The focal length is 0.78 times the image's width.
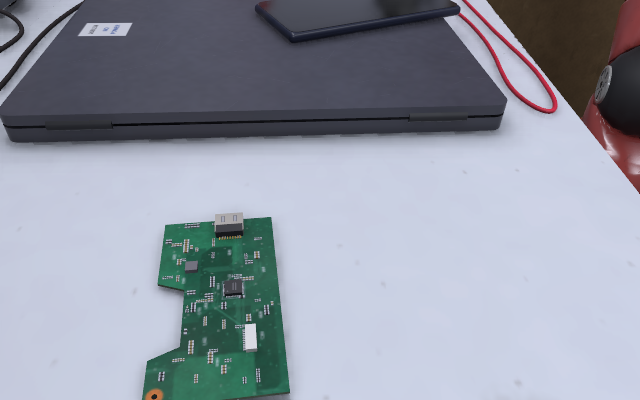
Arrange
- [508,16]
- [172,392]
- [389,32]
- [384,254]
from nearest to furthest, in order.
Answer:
[172,392] → [384,254] → [389,32] → [508,16]

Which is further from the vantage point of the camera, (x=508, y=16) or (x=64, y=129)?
(x=508, y=16)

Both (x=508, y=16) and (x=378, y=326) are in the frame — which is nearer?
(x=378, y=326)

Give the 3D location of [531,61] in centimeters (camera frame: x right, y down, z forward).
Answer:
(16.9, -11.1, 40.2)

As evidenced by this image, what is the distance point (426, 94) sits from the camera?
313mm

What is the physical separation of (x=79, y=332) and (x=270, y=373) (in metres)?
0.077

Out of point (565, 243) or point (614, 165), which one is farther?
point (614, 165)

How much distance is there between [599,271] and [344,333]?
0.399 ft

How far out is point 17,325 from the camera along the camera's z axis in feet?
0.642

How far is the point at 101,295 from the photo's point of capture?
20.8 cm

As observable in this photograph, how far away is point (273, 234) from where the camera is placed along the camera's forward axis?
23.9 cm

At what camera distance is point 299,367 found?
0.607 feet

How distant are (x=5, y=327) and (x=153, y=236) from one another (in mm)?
68

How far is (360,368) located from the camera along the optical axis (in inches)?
7.29

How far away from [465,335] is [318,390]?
0.063m

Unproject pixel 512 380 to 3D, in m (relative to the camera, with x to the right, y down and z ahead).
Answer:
(0.070, 0.066, 0.183)

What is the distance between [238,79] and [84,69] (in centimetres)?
10.1

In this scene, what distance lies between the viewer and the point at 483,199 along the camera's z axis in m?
0.264

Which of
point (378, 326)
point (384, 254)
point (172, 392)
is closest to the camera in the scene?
point (172, 392)

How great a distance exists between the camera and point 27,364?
18.3 cm

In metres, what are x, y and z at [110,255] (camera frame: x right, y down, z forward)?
(-0.094, 0.025, 0.226)

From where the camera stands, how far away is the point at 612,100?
63.5cm

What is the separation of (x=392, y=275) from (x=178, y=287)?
0.091m
